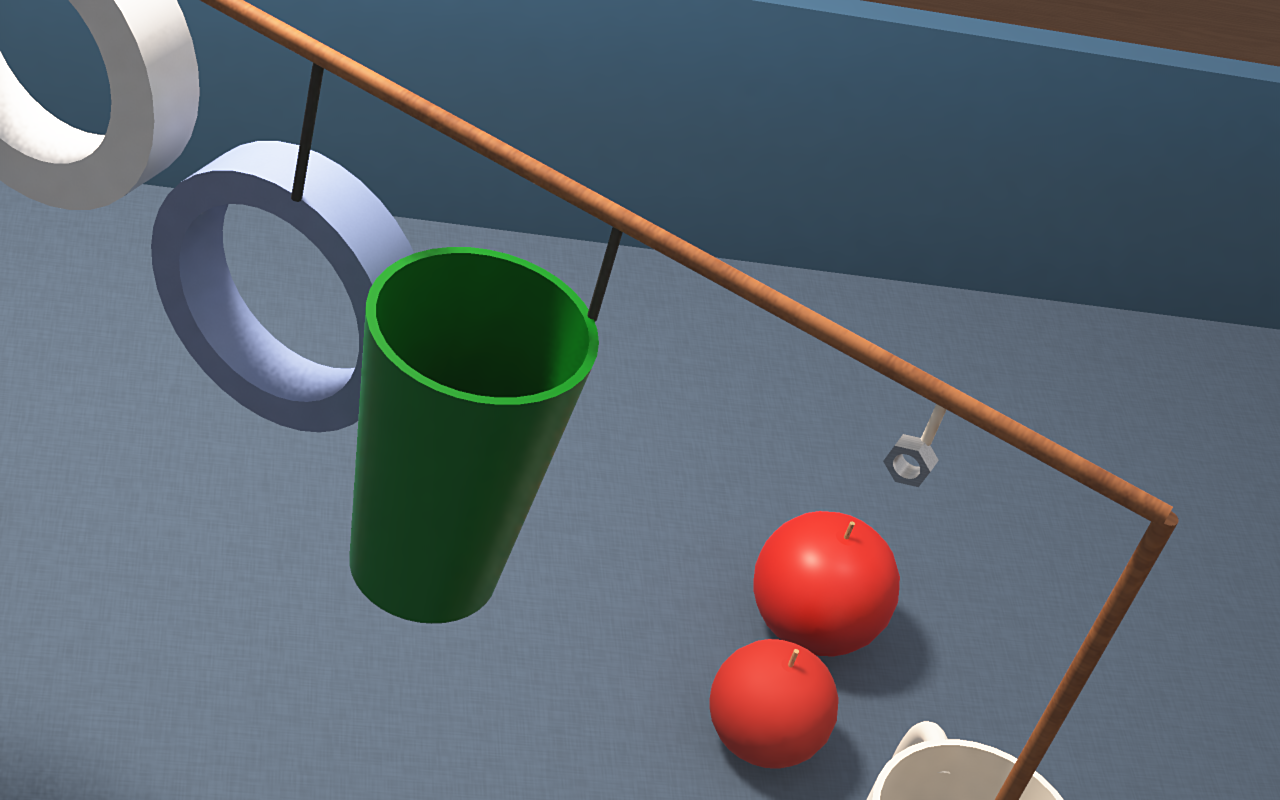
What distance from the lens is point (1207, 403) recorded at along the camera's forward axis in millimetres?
1318

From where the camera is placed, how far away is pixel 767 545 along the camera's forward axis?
1071 mm

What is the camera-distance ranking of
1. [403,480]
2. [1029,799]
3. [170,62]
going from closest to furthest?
1. [403,480]
2. [170,62]
3. [1029,799]

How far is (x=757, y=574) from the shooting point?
1.070 m

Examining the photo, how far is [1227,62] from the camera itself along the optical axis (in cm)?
141.4

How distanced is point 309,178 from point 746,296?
0.551 feet

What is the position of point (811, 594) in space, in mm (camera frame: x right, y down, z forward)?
(83, 94, 1044)

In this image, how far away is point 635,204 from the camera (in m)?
1.430

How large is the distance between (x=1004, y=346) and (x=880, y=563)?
29.8cm

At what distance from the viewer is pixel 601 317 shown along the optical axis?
1242 mm

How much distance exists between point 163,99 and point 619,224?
179 millimetres

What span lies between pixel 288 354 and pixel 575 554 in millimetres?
345

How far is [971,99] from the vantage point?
1397mm

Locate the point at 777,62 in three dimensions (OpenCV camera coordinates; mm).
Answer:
(86, -212, 1363)

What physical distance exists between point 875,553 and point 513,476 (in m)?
0.428

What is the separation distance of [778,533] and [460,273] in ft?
1.383

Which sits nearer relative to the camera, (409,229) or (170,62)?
(170,62)

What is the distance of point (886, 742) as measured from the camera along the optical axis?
3.463 ft

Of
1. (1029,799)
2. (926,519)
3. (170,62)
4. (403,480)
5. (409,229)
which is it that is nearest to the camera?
(403,480)

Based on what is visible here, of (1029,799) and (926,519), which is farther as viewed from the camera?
(926,519)

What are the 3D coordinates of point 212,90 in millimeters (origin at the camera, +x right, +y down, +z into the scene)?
(-264, -191, 1339)

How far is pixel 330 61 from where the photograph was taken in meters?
0.665
